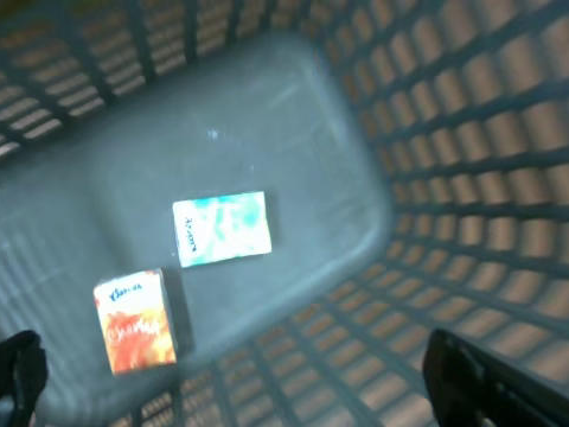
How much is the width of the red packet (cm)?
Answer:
around 5.3 centimetres
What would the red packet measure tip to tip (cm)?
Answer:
around 7.6 centimetres
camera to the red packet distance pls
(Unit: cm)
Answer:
around 30.3 centimetres
